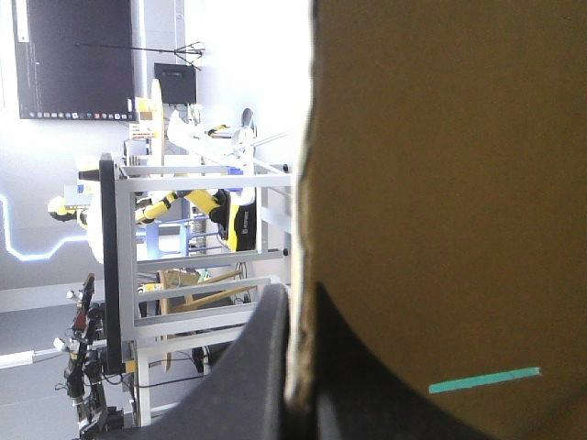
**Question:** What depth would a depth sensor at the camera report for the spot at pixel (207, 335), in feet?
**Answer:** 6.9

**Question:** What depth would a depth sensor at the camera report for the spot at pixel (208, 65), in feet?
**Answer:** 14.7

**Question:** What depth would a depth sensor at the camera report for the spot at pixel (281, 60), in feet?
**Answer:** 8.5

